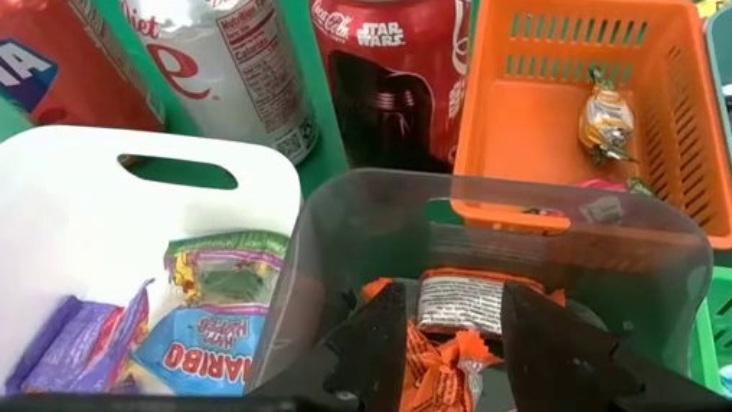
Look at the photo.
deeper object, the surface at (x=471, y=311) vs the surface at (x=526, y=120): The surface at (x=526, y=120)
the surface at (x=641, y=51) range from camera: 261 mm
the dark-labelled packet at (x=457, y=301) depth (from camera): 197 mm
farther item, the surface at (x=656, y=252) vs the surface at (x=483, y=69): The surface at (x=483, y=69)
